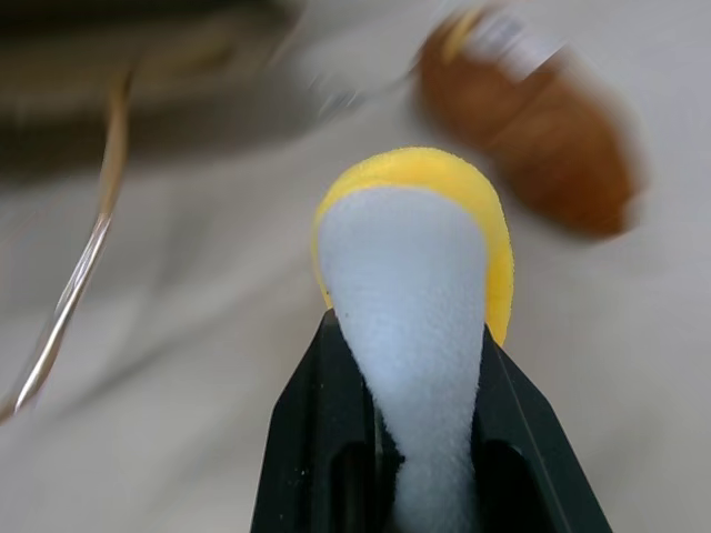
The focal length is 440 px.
[request] From where this photo was taken, how far away is the white plush toy at pixel (x=408, y=267)? Answer in a sentence.
[reply] The photo places the white plush toy at pixel (x=408, y=267) at a depth of 6.8 cm.
[request] What distance separates the spot at pixel (x=216, y=200) from the camera? Answer in a sentence.
[reply] As far as I can tell, the spot at pixel (x=216, y=200) is 16.7 cm from the camera.
[request] Now determine: the spot at pixel (x=399, y=436) or the spot at pixel (x=154, y=474), which is farther from the camera? Answer in a sentence.
[reply] Of the spot at pixel (x=399, y=436) and the spot at pixel (x=154, y=474), the more remote from the camera is the spot at pixel (x=154, y=474).
